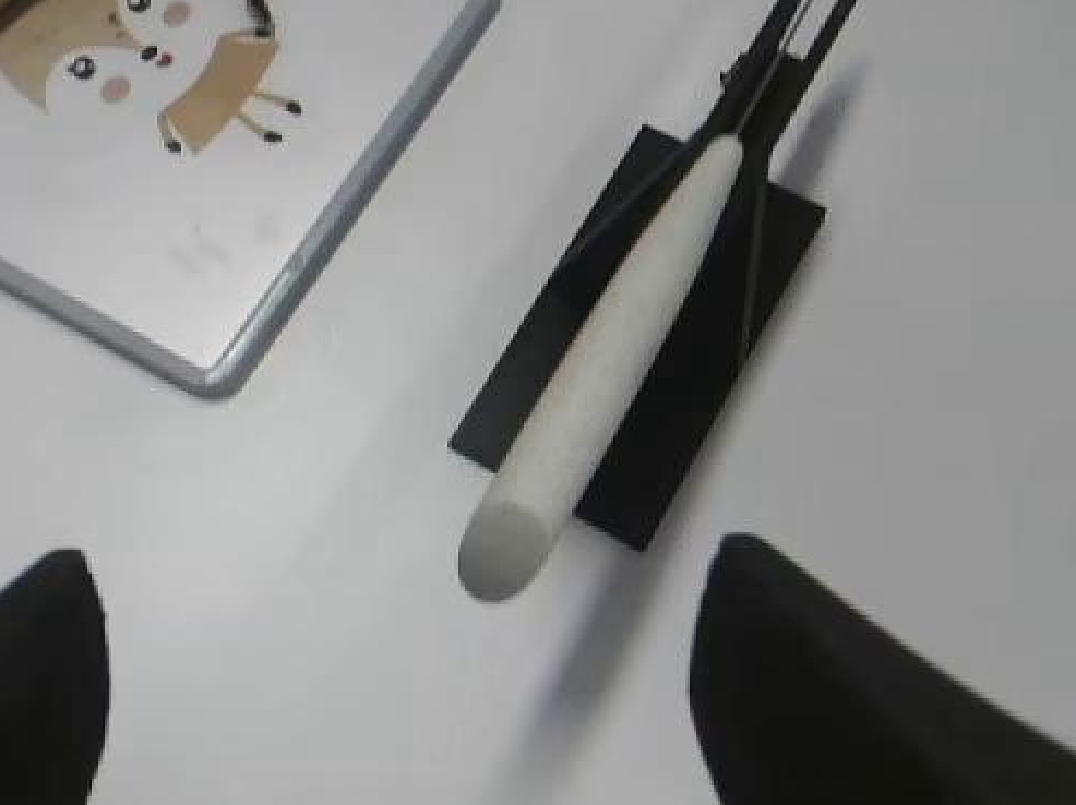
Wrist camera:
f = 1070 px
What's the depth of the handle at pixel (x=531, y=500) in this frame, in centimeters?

22.7

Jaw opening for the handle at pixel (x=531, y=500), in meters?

0.019

